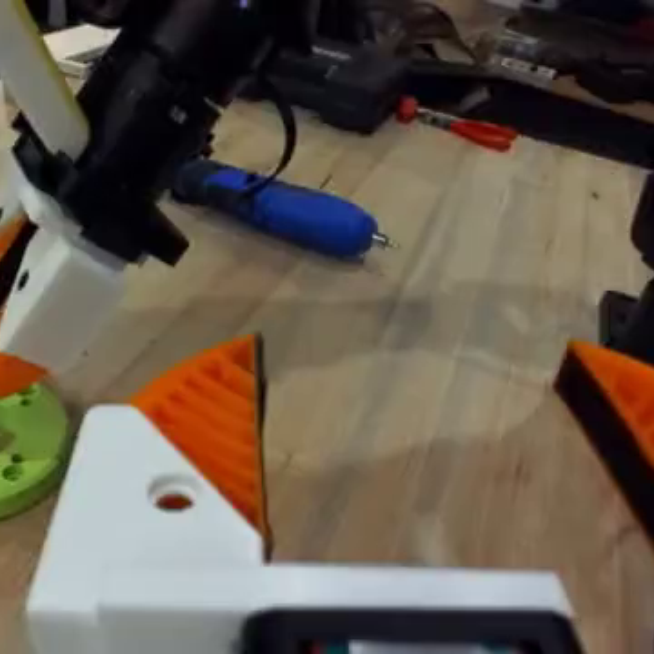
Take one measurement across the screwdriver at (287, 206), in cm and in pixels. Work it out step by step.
Physical size ~ 4.6 cm
Edges: (276, 237), (295, 186)
Size in the image = sqrt((295 - 276)**2 + (237 - 186)**2) = 54 px
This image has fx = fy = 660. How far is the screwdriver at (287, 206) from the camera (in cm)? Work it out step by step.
Distance from the camera = focal length * physical size / size in the image = 660 * 4.6 / 54 = 56.2 cm
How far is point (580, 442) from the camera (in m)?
0.428
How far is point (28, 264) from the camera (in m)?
0.292
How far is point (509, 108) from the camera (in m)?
1.034
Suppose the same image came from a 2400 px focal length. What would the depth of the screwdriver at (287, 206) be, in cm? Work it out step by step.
Distance from the camera = focal length * physical size / size in the image = 2400 * 4.6 / 54 = 204.4 cm
